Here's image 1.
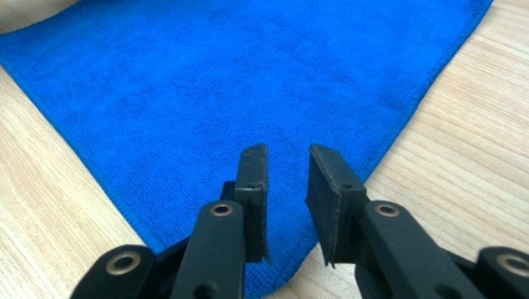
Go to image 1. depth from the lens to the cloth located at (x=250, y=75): 192 millimetres.
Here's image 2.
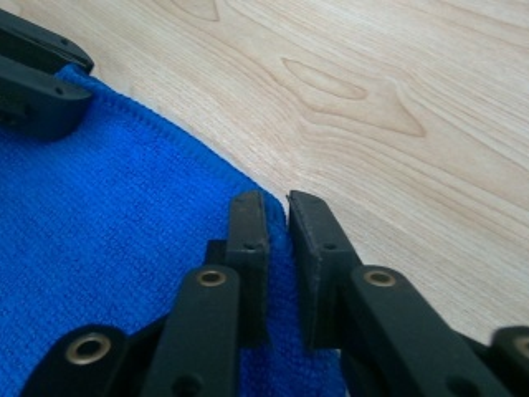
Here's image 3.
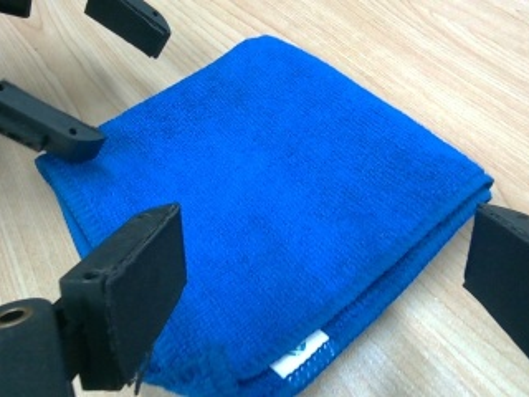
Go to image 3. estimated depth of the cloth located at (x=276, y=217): 149 millimetres.
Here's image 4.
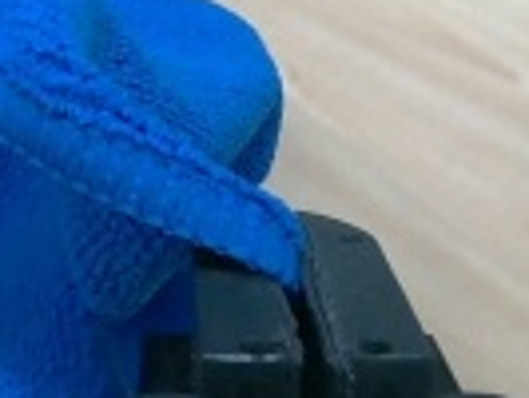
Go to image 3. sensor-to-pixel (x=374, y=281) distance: 128 millimetres.
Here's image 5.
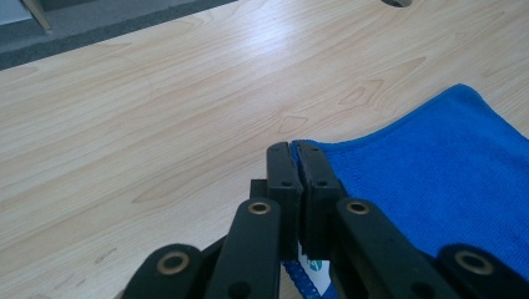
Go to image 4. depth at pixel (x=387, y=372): 75 millimetres.
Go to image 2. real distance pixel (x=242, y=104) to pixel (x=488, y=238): 94 millimetres.
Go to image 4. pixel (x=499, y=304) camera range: 232 millimetres.
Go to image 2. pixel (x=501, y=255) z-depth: 111 millimetres.
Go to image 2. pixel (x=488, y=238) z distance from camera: 114 millimetres.
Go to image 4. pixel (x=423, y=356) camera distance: 76 millimetres.
